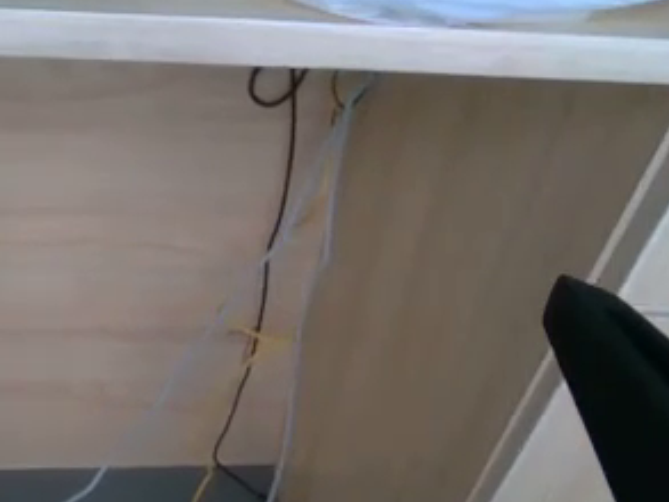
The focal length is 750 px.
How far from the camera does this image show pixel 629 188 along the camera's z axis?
1.417 feet

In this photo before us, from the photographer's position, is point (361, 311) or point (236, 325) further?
point (236, 325)

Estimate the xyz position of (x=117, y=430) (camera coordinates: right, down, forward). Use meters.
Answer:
(-0.342, 0.282, 1.163)

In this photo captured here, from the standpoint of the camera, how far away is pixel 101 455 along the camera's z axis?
1.194 meters

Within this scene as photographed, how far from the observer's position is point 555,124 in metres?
0.503

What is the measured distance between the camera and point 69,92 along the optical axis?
2.681 feet

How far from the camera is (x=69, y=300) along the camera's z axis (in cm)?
98.5

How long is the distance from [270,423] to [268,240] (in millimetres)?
347

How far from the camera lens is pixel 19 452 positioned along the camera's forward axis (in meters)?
1.153

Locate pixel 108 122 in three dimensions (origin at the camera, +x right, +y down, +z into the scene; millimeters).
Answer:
(-253, -145, 848)

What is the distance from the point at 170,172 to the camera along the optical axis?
0.902 meters

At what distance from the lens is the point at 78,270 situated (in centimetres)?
96.1

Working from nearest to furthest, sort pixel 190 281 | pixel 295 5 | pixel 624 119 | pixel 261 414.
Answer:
1. pixel 295 5
2. pixel 624 119
3. pixel 190 281
4. pixel 261 414

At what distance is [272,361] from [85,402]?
29.4 centimetres

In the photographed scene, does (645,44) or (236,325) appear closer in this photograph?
(645,44)

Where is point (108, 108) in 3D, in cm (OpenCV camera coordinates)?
(-25.0, -15.8, 83.8)

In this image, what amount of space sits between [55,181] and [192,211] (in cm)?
16.9

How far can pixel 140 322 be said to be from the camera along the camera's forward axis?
3.402 feet

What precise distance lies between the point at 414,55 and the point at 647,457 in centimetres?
22.9

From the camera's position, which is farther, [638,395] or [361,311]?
[361,311]

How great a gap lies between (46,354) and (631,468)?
1033 mm

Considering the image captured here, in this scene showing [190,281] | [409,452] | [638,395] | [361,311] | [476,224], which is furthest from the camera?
[190,281]

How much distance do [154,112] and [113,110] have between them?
0.046 m
